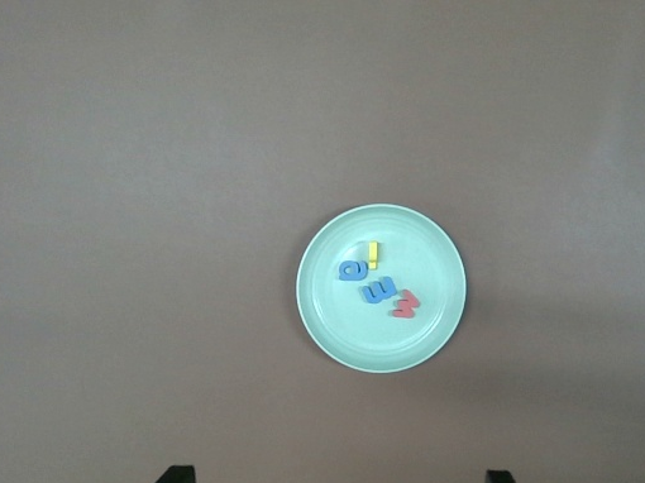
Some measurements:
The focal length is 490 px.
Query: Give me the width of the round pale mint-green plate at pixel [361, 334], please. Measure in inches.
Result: 7.8 in or so.
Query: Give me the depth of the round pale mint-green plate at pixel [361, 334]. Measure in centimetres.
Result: Approximately 60.4 cm.
